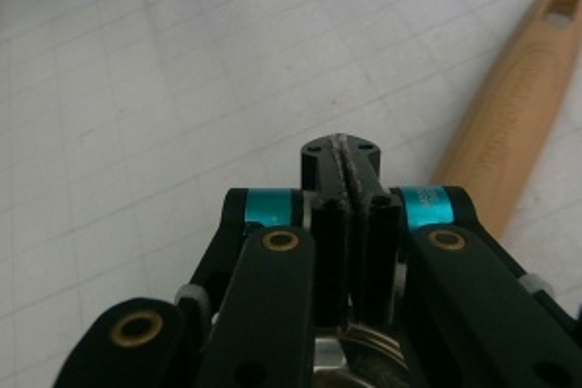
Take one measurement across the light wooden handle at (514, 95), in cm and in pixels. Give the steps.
True span ≈ 2.3 cm
Edge pixels: (482, 81), (557, 115)
Span in the image = √((557 − 482)² + (115 − 81)²) = 82 px
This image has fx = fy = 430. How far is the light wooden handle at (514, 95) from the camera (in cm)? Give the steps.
Distance from the camera = focal length × true span ÷ span in the image = 430 × 2.3 ÷ 82 = 12.1 cm
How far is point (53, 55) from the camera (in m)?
0.198
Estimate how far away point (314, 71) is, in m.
0.162
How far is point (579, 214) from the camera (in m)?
0.119
